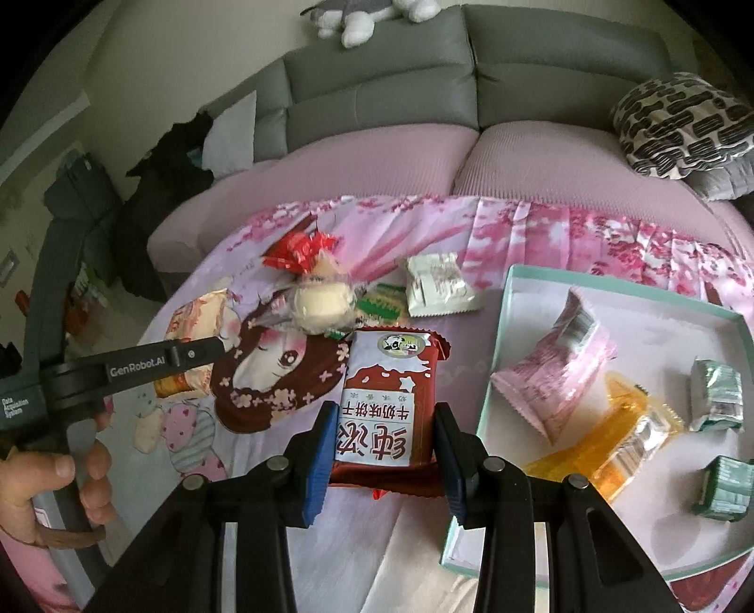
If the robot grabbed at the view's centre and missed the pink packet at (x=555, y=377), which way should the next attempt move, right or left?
Right.
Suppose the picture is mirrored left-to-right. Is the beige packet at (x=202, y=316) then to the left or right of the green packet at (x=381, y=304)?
Right.
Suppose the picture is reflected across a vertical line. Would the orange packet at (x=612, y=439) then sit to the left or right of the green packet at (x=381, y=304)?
Left.
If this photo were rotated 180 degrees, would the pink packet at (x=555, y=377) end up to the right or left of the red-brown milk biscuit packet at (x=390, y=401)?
Left.
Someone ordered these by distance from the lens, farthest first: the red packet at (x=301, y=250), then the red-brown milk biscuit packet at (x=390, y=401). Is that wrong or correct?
Correct.
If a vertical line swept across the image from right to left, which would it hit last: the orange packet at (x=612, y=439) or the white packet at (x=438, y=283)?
The white packet.
